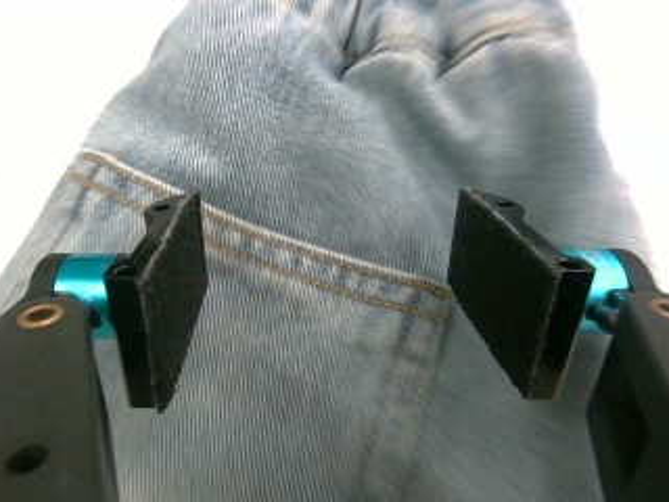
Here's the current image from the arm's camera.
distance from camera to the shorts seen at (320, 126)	12.0 centimeters
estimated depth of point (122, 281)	6.6 centimeters
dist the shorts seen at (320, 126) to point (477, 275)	5.7 centimeters
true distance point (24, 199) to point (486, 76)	17.9 centimeters
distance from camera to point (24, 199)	17.6 centimeters
